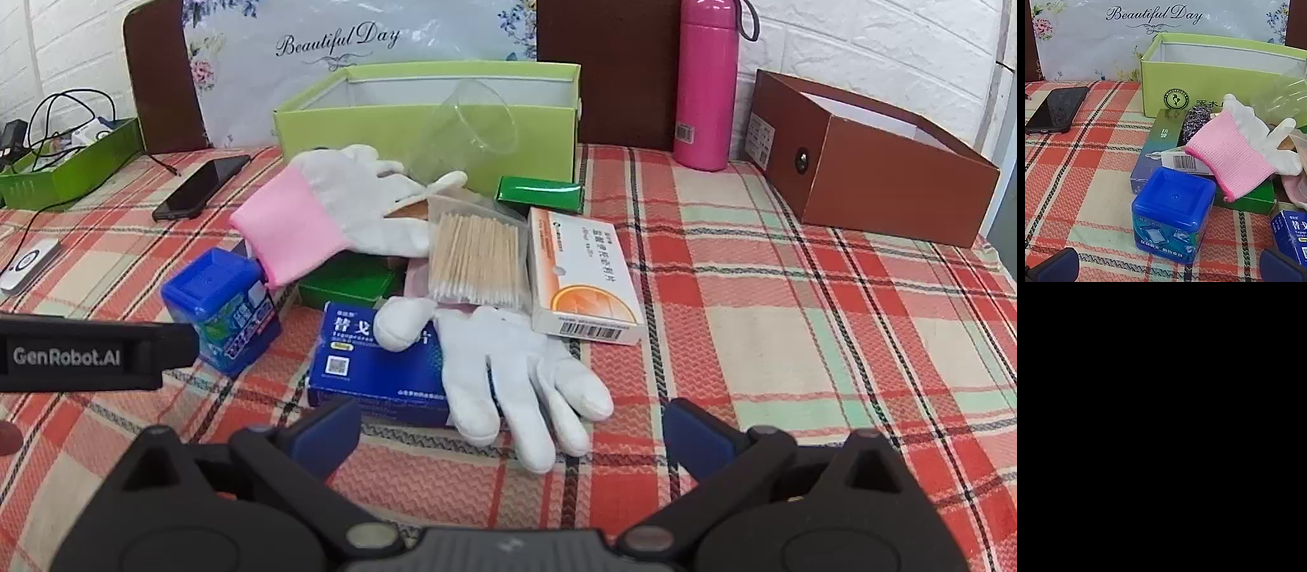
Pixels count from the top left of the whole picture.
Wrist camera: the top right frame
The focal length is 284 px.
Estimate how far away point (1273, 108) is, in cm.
34.7
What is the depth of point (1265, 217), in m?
0.273
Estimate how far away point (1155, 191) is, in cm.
21.9
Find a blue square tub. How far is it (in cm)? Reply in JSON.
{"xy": [1173, 213], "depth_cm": 20.3}
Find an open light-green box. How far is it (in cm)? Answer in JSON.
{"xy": [1234, 76], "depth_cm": 33.8}
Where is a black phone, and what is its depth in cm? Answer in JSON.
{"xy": [1057, 110], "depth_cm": 40.9}
